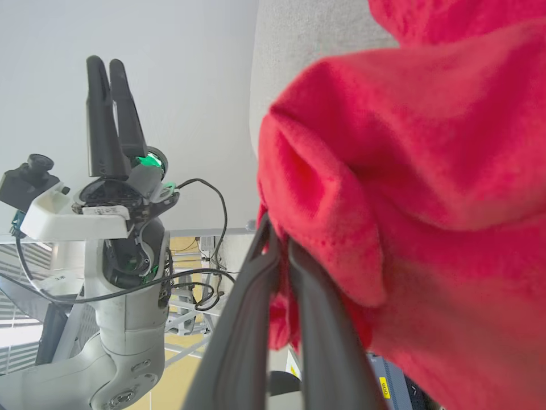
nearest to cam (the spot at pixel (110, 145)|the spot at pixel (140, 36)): The spot at pixel (110, 145).
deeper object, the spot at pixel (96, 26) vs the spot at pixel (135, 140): The spot at pixel (96, 26).
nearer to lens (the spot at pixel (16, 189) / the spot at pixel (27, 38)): The spot at pixel (16, 189).
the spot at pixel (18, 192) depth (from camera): 22.2 centimetres.
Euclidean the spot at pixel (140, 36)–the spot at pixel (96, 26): 8.0 centimetres.
